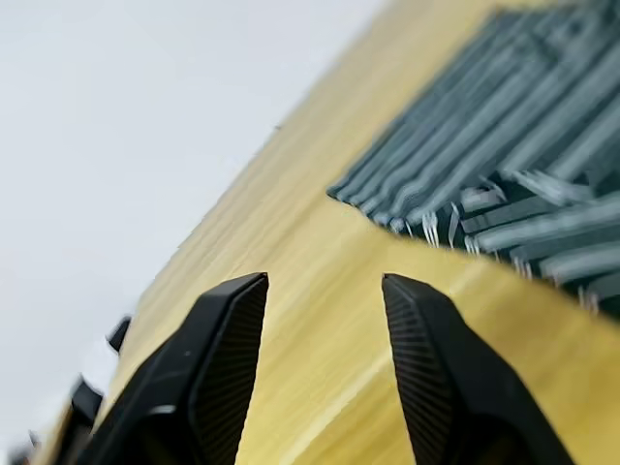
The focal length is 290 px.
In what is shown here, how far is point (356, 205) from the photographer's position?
35.8 cm

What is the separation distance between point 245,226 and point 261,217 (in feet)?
0.154

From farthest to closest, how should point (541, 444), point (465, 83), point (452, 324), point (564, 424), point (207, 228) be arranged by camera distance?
point (207, 228), point (465, 83), point (564, 424), point (452, 324), point (541, 444)

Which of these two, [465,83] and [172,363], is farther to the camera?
[465,83]

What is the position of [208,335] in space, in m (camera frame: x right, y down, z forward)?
(-0.023, 0.018, 0.062)

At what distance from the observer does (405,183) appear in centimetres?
31.4

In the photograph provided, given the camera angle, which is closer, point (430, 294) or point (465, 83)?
point (430, 294)

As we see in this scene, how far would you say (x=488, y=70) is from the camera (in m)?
0.332

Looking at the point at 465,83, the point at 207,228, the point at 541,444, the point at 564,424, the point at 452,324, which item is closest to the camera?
the point at 541,444

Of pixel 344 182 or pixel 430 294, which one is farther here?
pixel 344 182

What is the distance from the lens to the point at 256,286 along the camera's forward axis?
8.5 cm

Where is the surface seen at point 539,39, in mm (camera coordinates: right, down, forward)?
(238, -225, 307)

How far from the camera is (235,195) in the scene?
769mm

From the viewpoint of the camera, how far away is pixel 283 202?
1.723ft

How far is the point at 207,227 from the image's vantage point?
774 mm

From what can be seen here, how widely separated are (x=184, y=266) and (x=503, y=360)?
2.457 ft

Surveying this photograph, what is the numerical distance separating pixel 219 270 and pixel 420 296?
1.692 ft

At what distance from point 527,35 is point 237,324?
1.453 ft

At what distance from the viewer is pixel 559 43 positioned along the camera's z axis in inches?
11.07

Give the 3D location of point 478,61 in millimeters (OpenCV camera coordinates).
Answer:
(200, -232, 358)

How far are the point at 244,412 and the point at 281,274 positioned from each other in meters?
0.313

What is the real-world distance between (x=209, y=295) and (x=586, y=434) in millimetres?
177

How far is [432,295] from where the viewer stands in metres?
0.075
